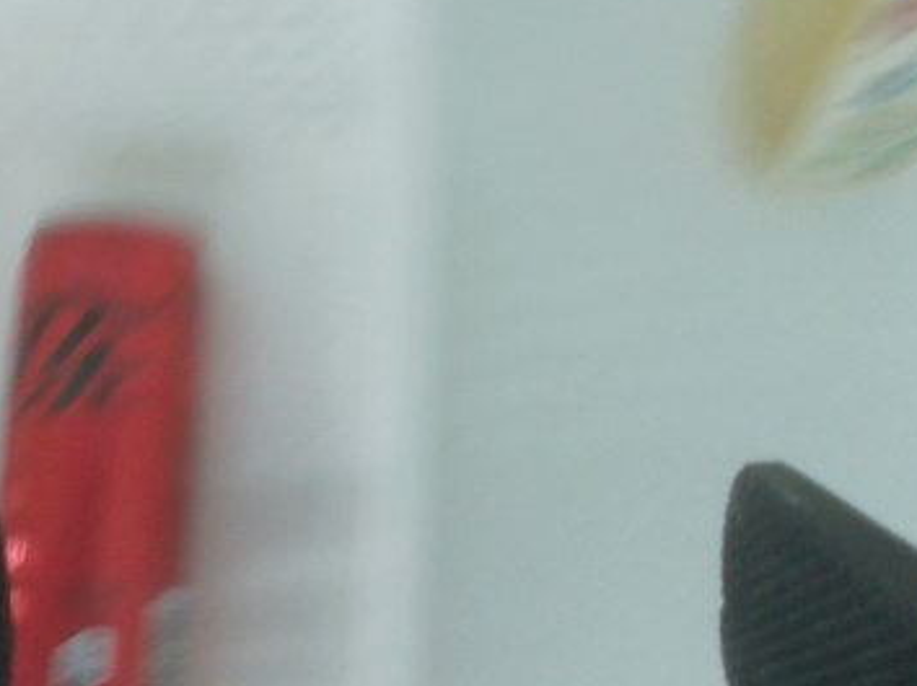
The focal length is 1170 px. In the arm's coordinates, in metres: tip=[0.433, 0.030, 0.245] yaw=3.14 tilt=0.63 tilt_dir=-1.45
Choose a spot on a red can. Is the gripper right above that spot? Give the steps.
Red can: pixel (99, 454)
Where the gripper would land: (425, 567)
Offset right in the picture ~ -0.083 m
Offset up in the picture ~ 0.032 m
Picture right, in the arm's axes = (cos(yaw), sin(yaw)) = (cos(3.14), sin(3.14)) = (-1.000, 0.002)
Picture up, in the arm's axes = (-sin(yaw), cos(yaw)) = (-0.002, -1.000)
Move = offset right * picture right + offset up * picture up = -0.083 * (-1.000, 0.002) + 0.032 * (-0.002, -1.000) = (0.083, -0.032) m
Goal = tip + move = (0.433, 0.030) + (0.083, -0.032) = (0.516, -0.002) m
Length of the move = sqrt(0.083**2 + (-0.032)**2) = 0.089 m
Lined up (within 0.02 m)? 0.089 >= 0.02, so no
